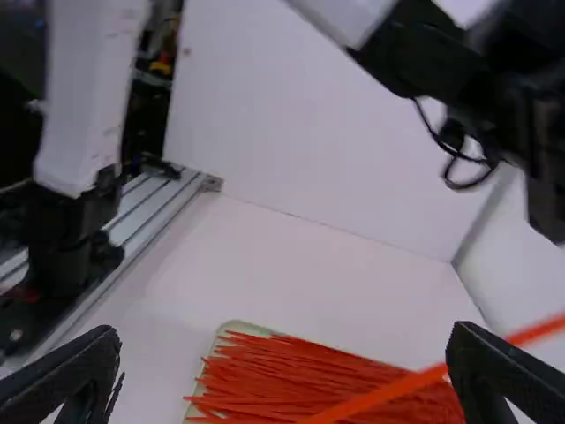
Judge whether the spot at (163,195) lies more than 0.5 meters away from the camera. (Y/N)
Y

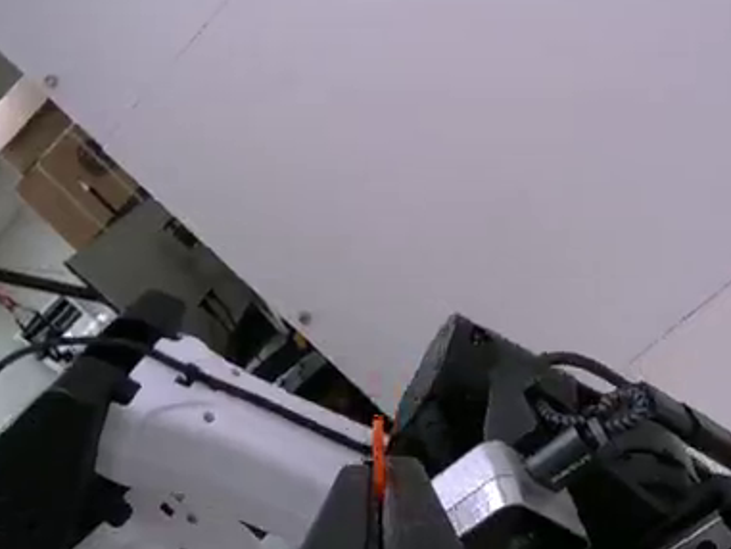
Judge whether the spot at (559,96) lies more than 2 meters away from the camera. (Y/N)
N

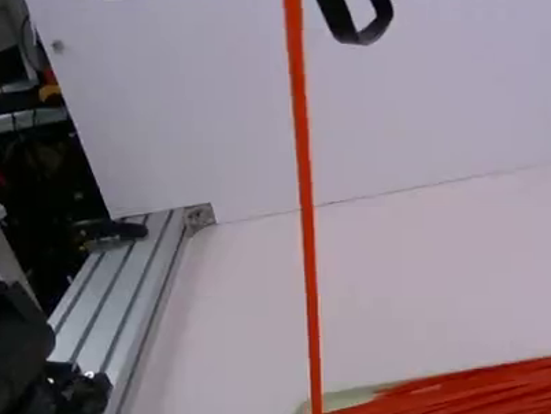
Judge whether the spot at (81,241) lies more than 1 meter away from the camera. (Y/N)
N

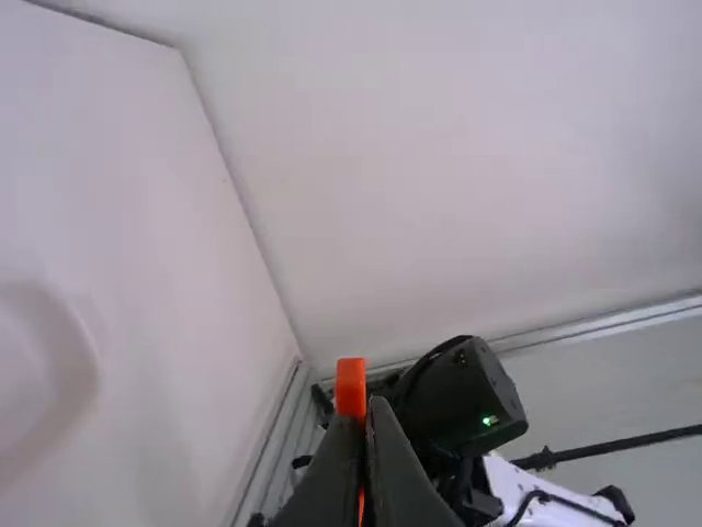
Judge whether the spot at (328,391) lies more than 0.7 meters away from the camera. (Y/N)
Y

